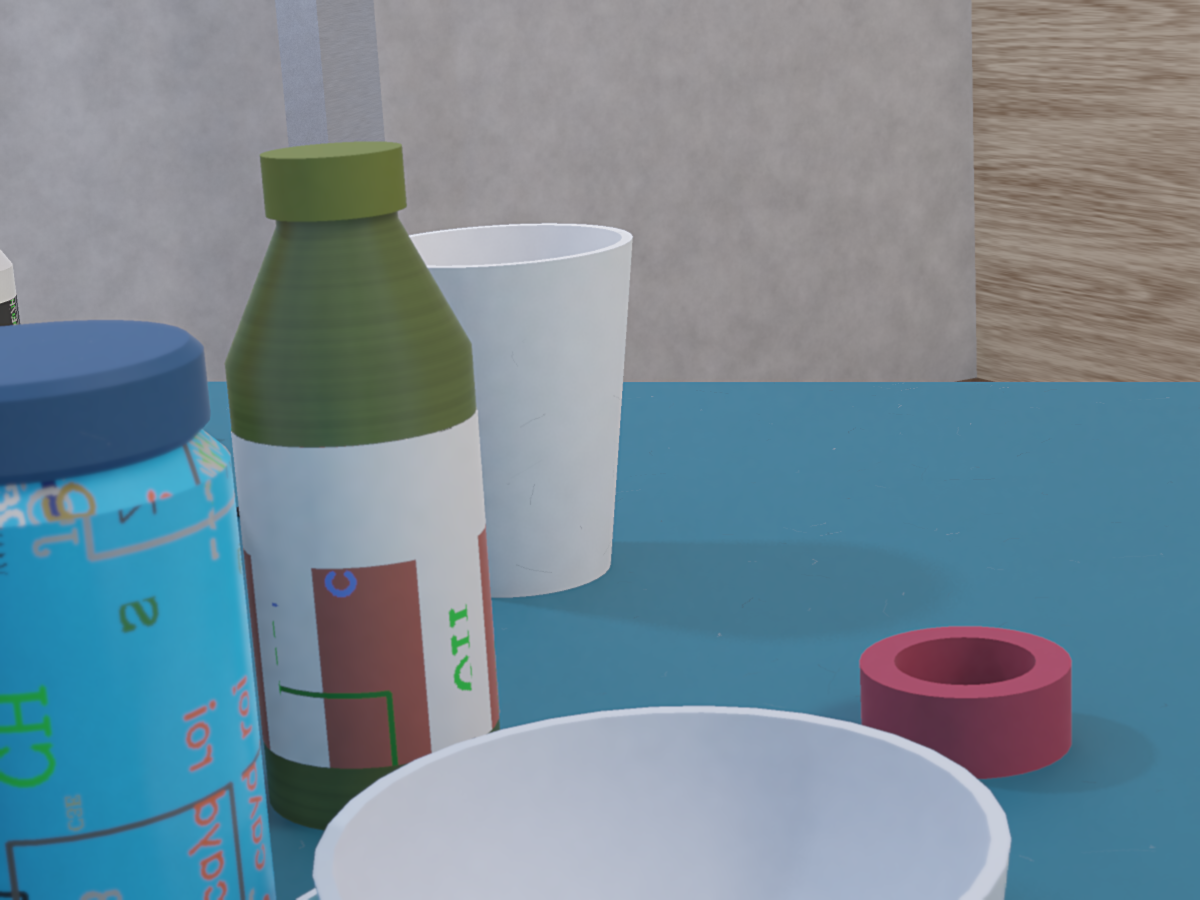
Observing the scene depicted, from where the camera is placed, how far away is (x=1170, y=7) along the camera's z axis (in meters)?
3.262

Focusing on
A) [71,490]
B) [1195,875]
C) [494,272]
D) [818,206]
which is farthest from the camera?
[818,206]

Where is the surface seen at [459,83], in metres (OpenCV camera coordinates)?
(-0.213, -0.555, 3.221)

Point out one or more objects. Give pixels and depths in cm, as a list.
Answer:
- cup [542, 389]: 59.3 cm

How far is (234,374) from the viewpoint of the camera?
447mm

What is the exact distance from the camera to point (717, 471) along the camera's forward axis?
2.419 feet

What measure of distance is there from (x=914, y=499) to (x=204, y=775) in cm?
39.3

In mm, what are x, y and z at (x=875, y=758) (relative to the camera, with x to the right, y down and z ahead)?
(49, 55, 379)

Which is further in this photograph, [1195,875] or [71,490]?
[1195,875]

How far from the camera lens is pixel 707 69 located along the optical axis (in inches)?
135.09

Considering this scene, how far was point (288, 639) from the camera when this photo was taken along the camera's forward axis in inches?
17.84

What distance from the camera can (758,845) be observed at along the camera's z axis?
1.285 feet

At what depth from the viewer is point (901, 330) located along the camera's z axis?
372.3cm

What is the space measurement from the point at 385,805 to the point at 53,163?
2710mm

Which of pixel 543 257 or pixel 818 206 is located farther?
pixel 818 206

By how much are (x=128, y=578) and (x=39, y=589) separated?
13 millimetres

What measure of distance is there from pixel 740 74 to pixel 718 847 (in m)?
3.152

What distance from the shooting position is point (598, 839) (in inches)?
15.54
